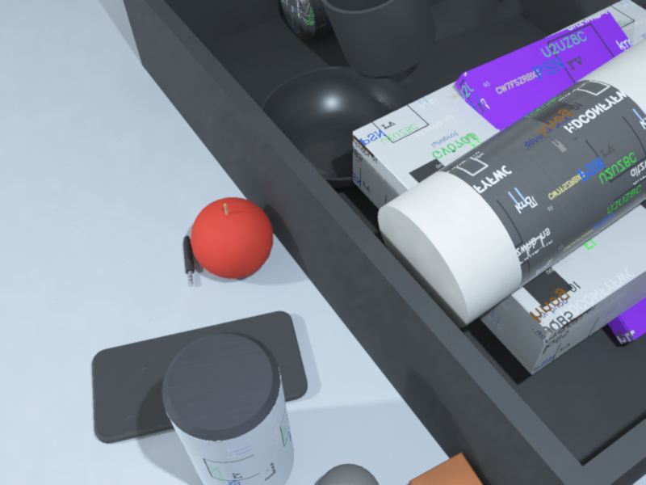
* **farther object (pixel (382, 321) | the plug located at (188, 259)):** the plug located at (188, 259)
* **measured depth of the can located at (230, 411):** 37 centimeters
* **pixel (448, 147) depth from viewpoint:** 51 centimeters
